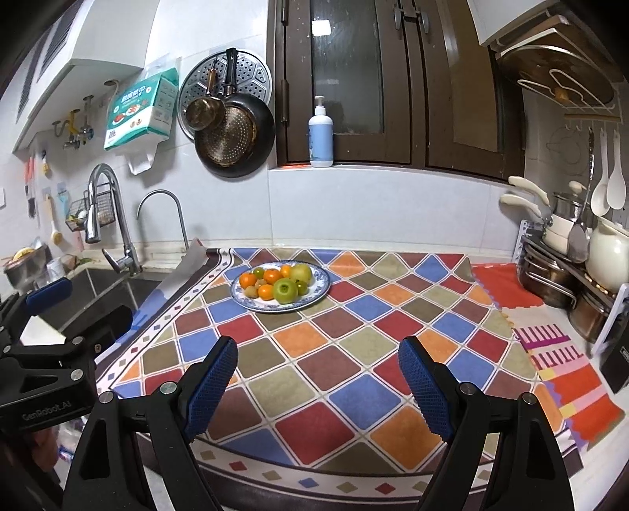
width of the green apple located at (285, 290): 4.7 centimetres.
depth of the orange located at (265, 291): 47.3 centimetres.
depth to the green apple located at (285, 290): 45.0 centimetres.
